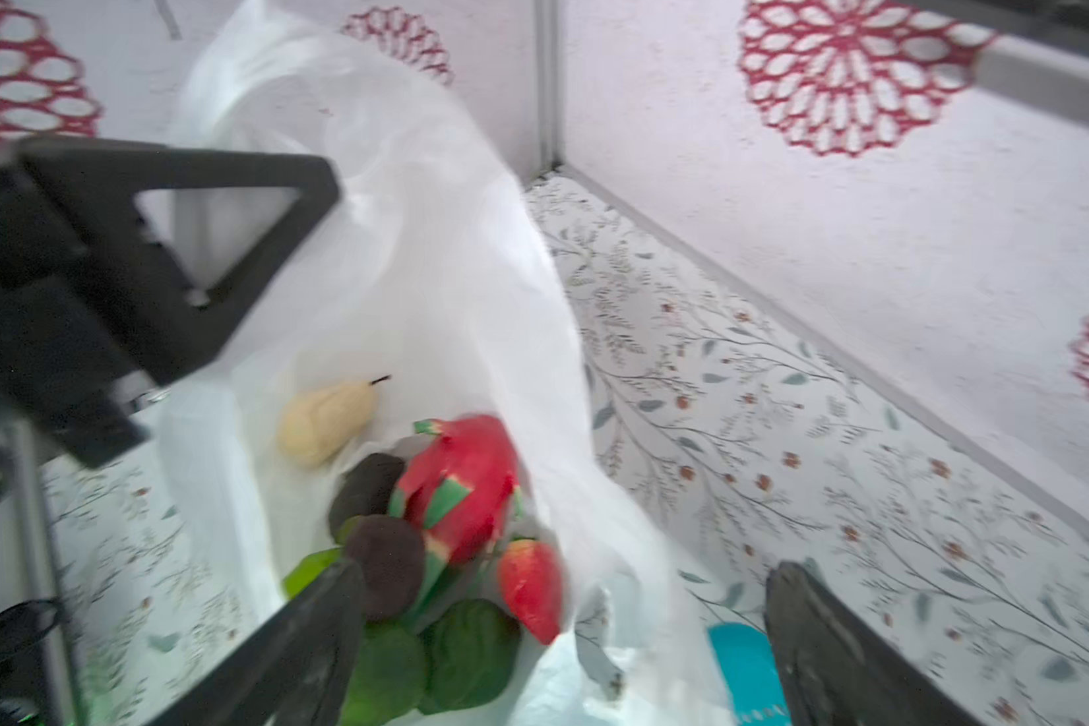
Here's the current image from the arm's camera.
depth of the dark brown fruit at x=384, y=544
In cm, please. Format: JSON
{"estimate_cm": 28.4}
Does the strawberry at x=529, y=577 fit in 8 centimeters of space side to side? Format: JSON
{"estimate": true}
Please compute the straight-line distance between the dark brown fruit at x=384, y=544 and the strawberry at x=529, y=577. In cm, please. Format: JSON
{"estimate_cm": 9.9}
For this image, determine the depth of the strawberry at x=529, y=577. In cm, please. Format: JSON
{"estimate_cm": 30.8}
